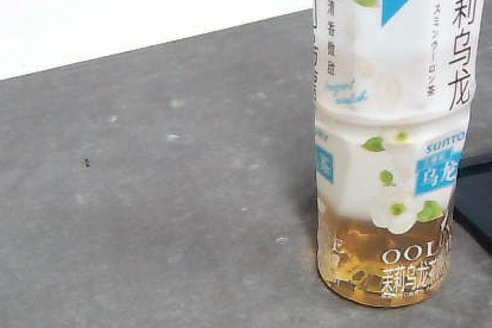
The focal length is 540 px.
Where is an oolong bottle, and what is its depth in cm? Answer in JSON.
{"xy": [396, 124], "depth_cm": 19.9}
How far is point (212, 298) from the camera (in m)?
0.295
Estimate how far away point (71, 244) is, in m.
0.358
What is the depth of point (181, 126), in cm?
46.8
